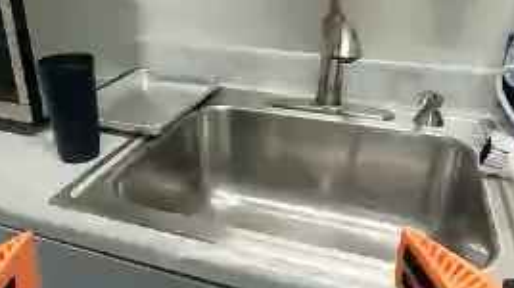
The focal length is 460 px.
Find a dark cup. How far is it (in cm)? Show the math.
Location: (70, 108)
Opposite edges: (65, 54), (74, 161)
Apparent size = √((74 - 65)² + (161 - 54)²) = 107 px
True size ≈ 17.7 cm
Depth = focal length × true size / apparent size = 460 × 17.7 / 107 = 76.1 cm
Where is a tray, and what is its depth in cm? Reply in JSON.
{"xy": [154, 104], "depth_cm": 101.3}
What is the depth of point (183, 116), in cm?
94.6
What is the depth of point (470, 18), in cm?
90.5
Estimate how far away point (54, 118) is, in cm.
75.9
